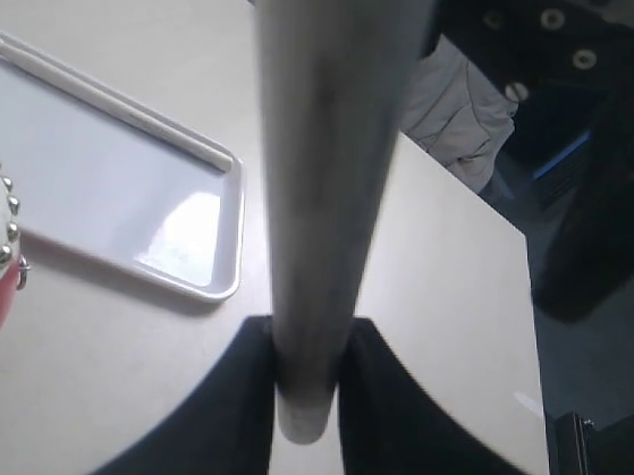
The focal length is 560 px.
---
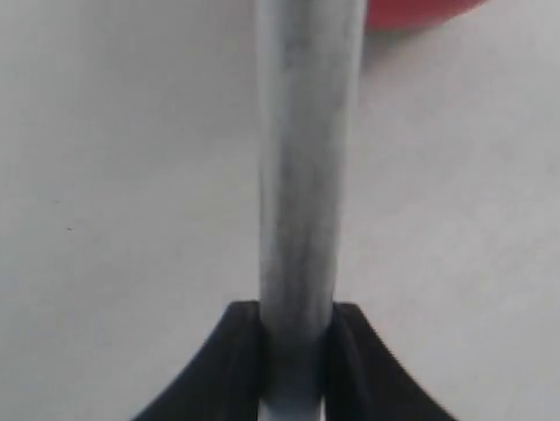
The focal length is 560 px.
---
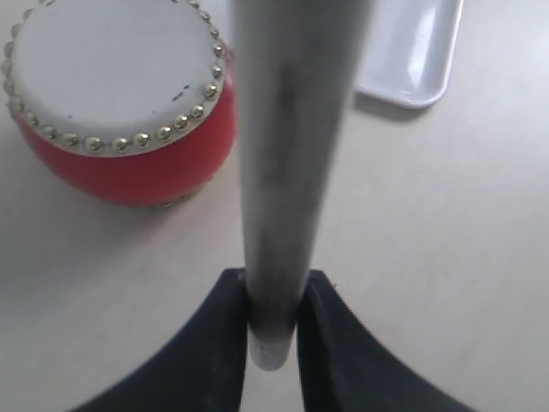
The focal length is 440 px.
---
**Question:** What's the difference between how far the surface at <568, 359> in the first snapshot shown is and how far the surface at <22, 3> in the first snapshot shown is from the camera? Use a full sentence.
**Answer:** Subtracting the depth of the surface at <22, 3> in the first snapshot shown from that of the surface at <568, 359> in the first snapshot shown gives 199.3 centimetres.

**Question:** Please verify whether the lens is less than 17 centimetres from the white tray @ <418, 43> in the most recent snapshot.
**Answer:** Nope

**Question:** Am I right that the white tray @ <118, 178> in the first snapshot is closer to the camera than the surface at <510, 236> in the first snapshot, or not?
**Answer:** Yep

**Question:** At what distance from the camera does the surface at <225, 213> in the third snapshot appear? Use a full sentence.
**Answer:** The depth at the surface at <225, 213> in the third snapshot is 33.2 centimetres.

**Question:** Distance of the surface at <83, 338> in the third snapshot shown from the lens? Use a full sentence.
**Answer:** The depth of the surface at <83, 338> in the third snapshot shown is 29.4 centimetres.

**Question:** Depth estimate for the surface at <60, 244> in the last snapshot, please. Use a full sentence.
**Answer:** By my estimate, the surface at <60, 244> in the last snapshot is 31.3 centimetres from the camera.

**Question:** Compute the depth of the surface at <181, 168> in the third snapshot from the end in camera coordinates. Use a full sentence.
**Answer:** The surface at <181, 168> in the third snapshot from the end sits 51.1 centimetres from the camera.

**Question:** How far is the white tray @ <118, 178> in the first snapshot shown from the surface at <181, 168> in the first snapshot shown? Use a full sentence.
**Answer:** The Euclidean distance from the white tray @ <118, 178> in the first snapshot shown to the surface at <181, 168> in the first snapshot shown measures 7.1 centimetres.

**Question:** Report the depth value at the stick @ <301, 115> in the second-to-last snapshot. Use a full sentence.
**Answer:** In camera coordinates, the stick @ <301, 115> in the second-to-last snapshot has a depth of 8.1 centimetres.

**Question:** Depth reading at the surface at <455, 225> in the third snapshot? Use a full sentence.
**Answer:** The surface at <455, 225> in the third snapshot lies at roughly 34.5 centimetres from the camera.

